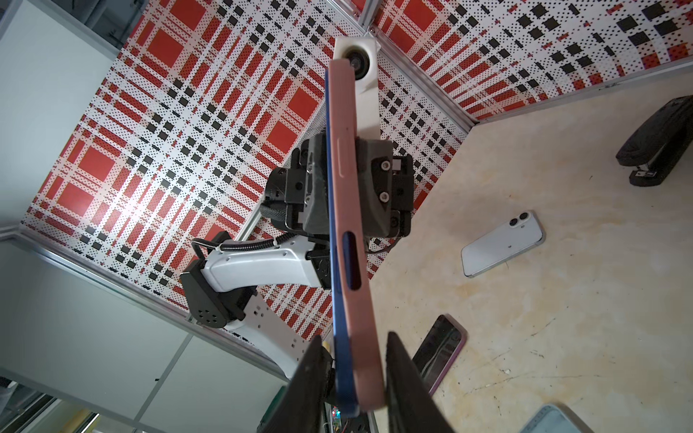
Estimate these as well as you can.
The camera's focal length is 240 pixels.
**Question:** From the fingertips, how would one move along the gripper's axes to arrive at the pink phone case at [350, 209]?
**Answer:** Head 0.1 centimeters to the right, 4.6 centimeters up and 2.1 centimeters forward.

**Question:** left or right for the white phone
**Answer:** right

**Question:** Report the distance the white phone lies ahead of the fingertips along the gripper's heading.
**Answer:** Close to 29.7 centimeters.

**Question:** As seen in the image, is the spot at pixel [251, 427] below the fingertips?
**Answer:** Yes.

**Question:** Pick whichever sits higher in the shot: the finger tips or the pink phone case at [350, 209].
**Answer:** The pink phone case at [350, 209] is higher in the shot.

